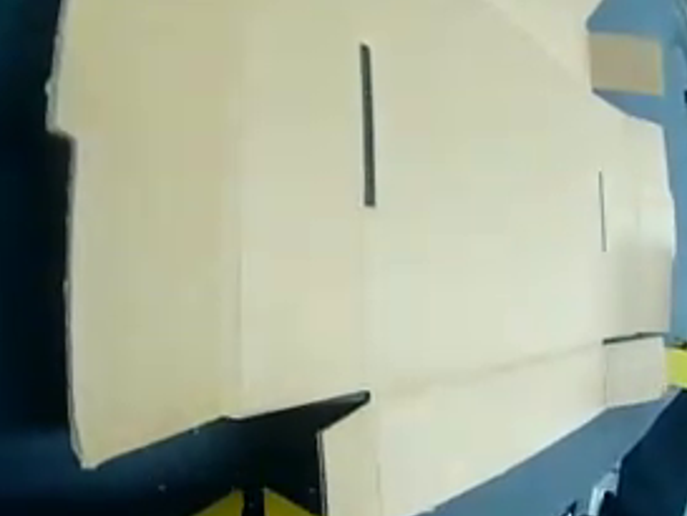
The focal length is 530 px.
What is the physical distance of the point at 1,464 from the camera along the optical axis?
0.230 ft

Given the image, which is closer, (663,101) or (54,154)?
(54,154)

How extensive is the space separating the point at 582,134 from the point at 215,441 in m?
0.242

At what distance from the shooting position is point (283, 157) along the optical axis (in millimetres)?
115

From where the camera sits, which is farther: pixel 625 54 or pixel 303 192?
pixel 625 54

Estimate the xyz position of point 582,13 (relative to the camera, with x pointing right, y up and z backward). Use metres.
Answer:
(0.153, 0.151, -0.281)

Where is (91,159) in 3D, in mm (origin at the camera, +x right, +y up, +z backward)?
(-36, 15, -70)

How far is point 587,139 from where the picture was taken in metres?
0.261

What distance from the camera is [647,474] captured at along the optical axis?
97.9 centimetres

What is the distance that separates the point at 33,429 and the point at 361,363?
0.263 ft

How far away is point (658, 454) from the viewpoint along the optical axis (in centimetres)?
96.5

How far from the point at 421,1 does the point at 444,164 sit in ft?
0.180

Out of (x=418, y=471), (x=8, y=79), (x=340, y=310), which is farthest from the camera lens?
(x=418, y=471)

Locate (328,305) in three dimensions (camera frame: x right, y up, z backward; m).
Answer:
(-0.003, -0.011, -0.124)

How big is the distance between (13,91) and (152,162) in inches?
1.11

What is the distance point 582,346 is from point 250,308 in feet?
0.664

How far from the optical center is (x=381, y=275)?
0.452 feet

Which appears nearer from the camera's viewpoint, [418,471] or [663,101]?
[418,471]

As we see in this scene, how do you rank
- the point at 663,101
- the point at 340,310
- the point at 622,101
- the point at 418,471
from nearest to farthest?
the point at 340,310 → the point at 418,471 → the point at 622,101 → the point at 663,101

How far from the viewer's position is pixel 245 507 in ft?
0.313

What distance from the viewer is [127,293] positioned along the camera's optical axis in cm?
7.6

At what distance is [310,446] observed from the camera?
0.387 ft

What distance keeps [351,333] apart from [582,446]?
0.688ft
